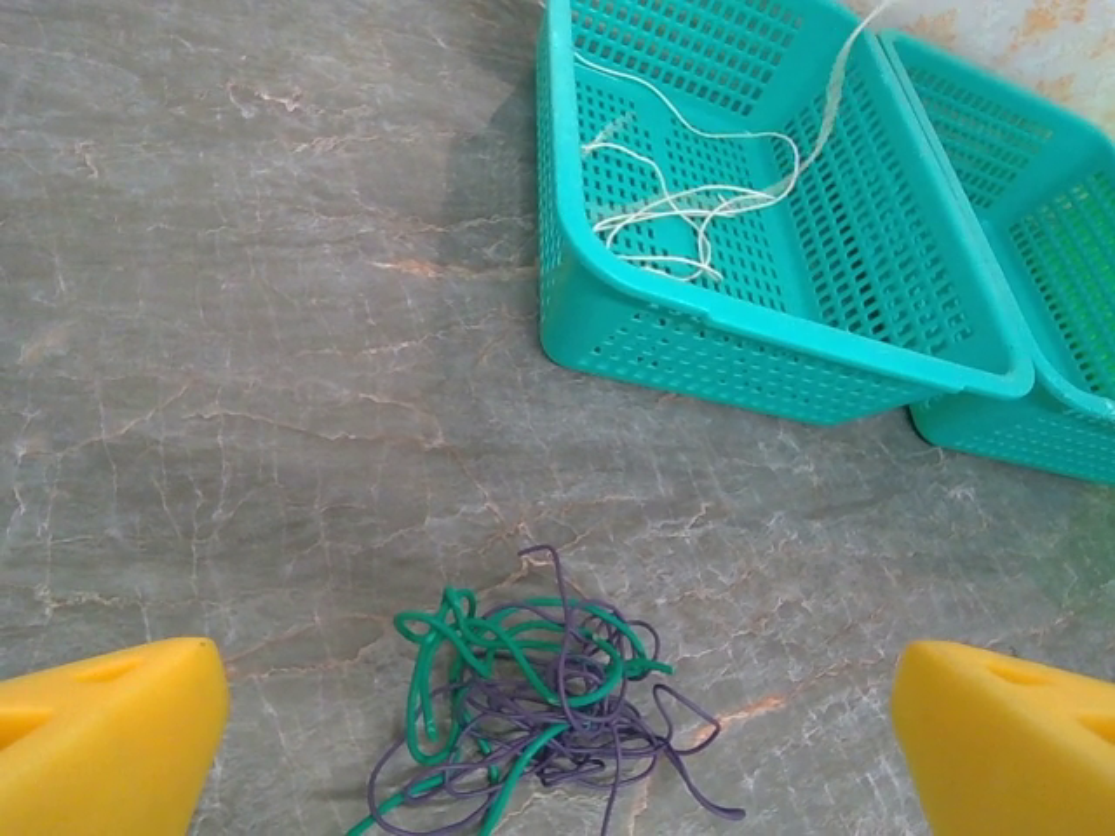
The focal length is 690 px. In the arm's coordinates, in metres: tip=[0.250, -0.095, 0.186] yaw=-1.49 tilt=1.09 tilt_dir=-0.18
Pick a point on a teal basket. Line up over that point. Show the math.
Teal basket: pixel (854, 309)
Going straight down, the gripper lands at: (339, 784)
Offset right in the image ~ 0.269 m
Offset up in the image ~ 0.272 m
Image right, in the arm's axes = (cos(yaw), sin(yaw)) = (cos(-1.49), sin(-1.49)) = (0.081, -0.997)
Image up, in the arm's axes = (-sin(yaw), cos(yaw)) = (0.997, 0.081)
Move = offset right * image right + offset up * image up = 0.269 * (0.081, -0.997) + 0.272 * (0.997, 0.081) = (0.293, -0.246) m
New position = tip + move = (0.250, -0.095) + (0.293, -0.246) = (0.543, -0.341) m
Length of the move = sqrt(0.293**2 + (-0.246)**2) = 0.383 m
Lined up before moving (within 0.02 m)? 0.383 >= 0.02, so no
